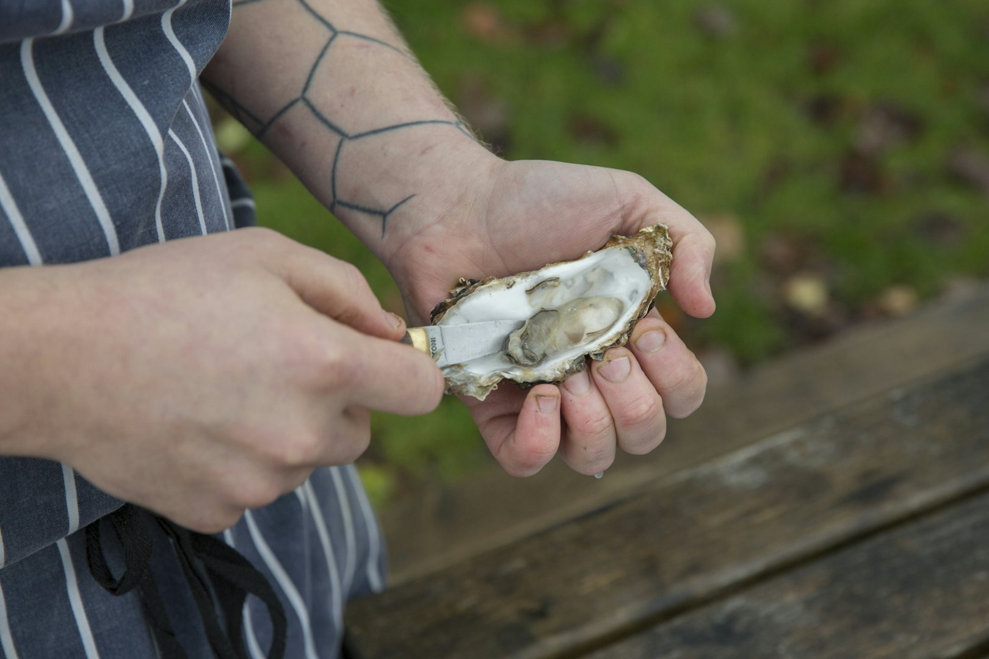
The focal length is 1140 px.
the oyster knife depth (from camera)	45cm
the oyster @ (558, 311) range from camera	51cm
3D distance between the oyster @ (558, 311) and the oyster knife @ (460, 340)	7cm
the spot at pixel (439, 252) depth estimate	48cm
